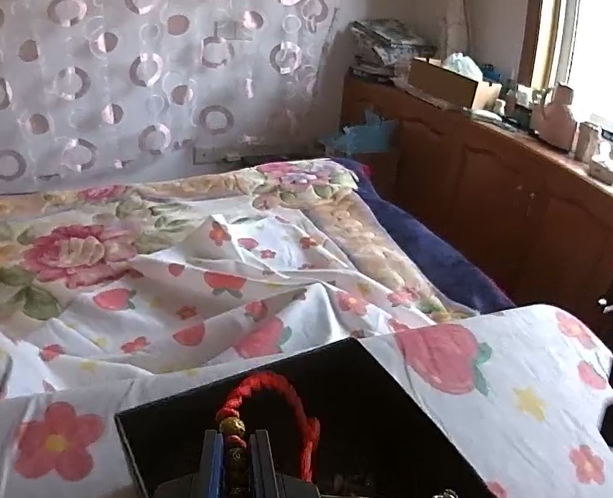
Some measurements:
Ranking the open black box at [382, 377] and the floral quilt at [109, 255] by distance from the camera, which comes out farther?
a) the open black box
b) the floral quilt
b
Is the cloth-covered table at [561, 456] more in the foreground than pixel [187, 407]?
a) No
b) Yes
a
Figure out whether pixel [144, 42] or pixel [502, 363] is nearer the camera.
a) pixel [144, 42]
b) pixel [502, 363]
b
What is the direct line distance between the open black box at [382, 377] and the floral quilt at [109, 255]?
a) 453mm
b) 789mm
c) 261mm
b
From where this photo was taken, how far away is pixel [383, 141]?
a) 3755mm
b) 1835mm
b
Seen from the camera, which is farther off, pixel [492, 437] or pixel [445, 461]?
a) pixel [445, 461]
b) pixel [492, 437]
b
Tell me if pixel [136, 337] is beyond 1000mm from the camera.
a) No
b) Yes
a
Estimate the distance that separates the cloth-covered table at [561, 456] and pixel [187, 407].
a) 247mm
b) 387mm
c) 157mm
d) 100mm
a
